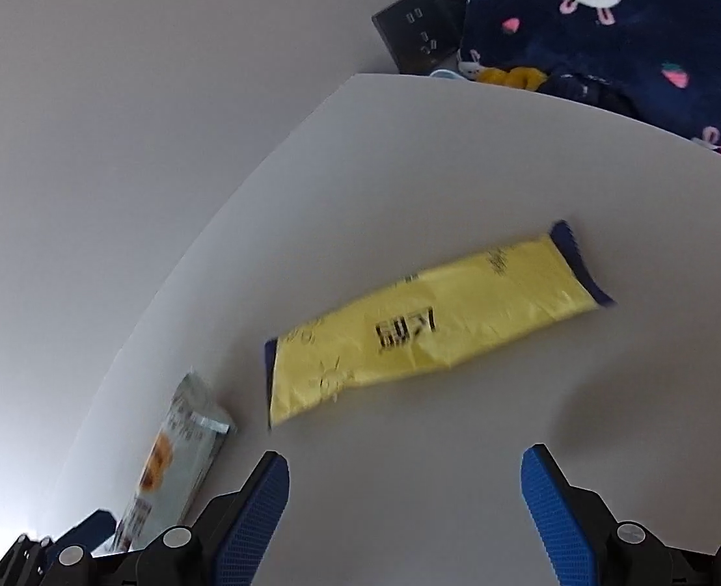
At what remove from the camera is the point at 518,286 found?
13.2 centimetres

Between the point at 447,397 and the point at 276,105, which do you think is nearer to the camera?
the point at 447,397

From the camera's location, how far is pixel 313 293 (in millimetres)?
207

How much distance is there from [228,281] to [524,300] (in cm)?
18.8

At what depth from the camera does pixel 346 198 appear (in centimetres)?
23.4

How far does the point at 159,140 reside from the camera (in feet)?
0.83

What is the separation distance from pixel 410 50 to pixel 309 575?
0.42m

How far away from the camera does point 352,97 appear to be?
302 millimetres

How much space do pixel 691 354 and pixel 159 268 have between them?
34.1cm

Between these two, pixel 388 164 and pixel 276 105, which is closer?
pixel 388 164

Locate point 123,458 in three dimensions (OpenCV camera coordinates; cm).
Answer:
(-17.2, 10.8, 22.9)

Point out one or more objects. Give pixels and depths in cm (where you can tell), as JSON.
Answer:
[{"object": "navy rabbit-print blanket", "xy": [613, 27]}, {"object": "white table", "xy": [698, 411], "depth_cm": 9.6}, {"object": "dark wall socket", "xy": [425, 24], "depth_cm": 33.1}, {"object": "plain grey wall", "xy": [112, 79]}]

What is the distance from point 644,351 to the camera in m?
0.12

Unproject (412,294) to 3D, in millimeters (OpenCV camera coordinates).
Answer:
(20, 0, 152)

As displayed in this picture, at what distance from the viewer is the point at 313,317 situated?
0.653ft

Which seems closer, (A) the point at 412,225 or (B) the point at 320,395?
(B) the point at 320,395

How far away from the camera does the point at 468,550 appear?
4.46 inches

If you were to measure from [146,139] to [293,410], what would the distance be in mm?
225
